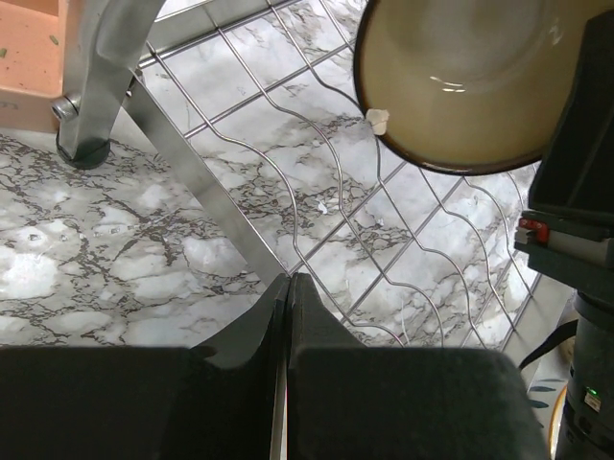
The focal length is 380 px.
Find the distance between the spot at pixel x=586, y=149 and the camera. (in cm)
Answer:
15.1
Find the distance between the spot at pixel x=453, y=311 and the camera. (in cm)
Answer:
32.8
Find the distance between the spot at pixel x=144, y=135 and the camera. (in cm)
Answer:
20.5
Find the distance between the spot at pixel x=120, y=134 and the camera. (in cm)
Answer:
20.0
